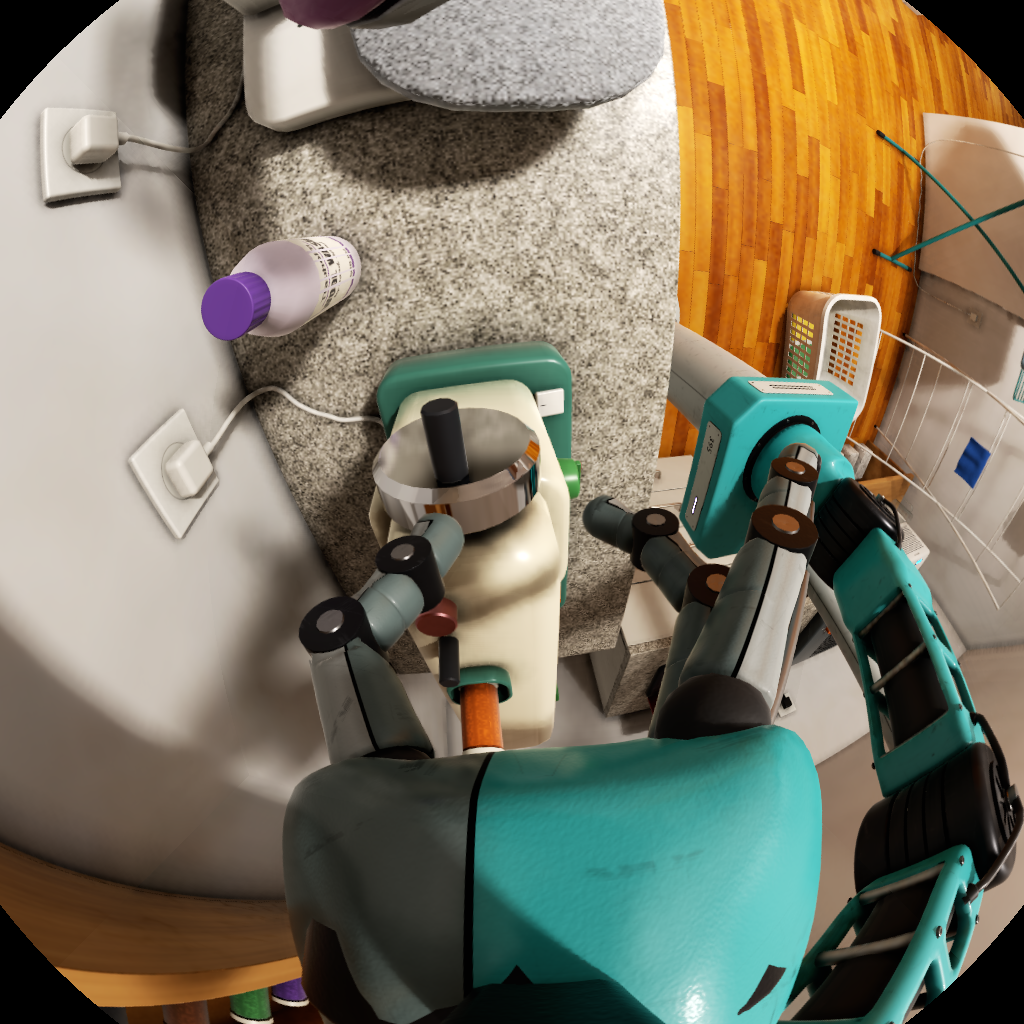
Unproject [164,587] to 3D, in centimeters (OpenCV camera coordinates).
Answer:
(-28.1, 6.1, 22.2)

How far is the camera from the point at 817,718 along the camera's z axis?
100.7cm

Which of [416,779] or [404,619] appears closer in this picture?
[416,779]

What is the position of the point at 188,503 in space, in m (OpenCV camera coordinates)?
(-0.282, -0.007, 0.257)

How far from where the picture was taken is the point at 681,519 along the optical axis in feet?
2.099

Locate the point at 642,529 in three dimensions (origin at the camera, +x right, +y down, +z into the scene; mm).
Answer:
(35, 5, 100)

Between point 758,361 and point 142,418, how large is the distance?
71.18 inches

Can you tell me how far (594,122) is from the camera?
0.229m

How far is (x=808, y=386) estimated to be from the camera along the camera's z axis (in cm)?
45.6

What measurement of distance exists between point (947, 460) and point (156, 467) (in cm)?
272.8

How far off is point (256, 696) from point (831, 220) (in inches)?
85.08

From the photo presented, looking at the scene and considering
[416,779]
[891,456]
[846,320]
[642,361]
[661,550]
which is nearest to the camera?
[416,779]

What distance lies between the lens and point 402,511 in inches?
7.00

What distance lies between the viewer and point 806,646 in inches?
39.28

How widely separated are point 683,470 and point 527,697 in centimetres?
135.0

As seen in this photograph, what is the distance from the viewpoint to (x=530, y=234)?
1.007 feet

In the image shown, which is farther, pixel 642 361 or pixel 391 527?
pixel 642 361

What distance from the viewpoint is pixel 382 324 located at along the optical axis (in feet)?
1.147

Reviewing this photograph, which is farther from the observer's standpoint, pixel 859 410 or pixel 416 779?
pixel 859 410

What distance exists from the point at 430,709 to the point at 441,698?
7.30 inches

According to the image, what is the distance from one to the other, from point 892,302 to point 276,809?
105.84 inches

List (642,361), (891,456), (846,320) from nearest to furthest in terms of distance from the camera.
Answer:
(642,361)
(846,320)
(891,456)

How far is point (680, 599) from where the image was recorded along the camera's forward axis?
0.084 metres
